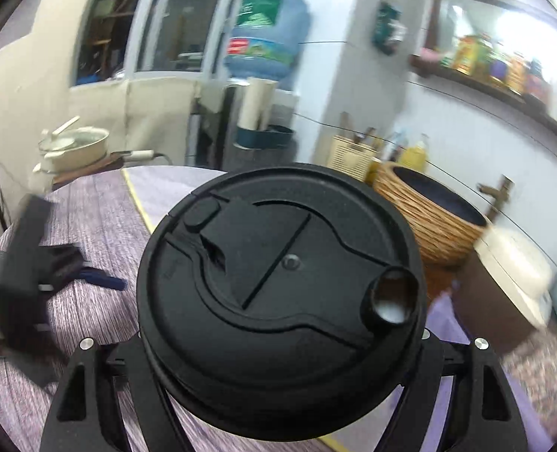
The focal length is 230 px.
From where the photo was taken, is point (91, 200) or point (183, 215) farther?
point (91, 200)

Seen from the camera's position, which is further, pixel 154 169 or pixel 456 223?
pixel 154 169

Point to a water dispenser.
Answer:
(262,60)

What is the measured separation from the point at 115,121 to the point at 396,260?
107.9 cm

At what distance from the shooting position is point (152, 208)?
1.346 feet

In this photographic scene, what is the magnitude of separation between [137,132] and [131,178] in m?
0.51

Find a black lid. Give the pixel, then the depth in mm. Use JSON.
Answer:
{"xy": [280, 298], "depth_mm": 61}

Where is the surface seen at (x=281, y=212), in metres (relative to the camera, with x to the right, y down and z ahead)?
(0.001, -0.005, 0.079)

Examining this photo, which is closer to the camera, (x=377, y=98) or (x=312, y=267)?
(x=312, y=267)

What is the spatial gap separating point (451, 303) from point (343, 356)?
0.46m

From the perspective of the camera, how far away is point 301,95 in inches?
28.95

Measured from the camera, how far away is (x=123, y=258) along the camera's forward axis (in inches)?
11.63

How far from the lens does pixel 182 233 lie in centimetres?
7.8

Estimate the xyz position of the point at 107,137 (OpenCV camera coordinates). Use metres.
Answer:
(-0.588, -0.302, 0.584)

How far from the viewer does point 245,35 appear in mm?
576

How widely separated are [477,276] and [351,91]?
2.164ft

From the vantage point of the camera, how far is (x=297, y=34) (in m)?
0.61

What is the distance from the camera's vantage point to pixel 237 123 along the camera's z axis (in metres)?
0.69

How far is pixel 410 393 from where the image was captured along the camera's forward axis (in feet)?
0.14
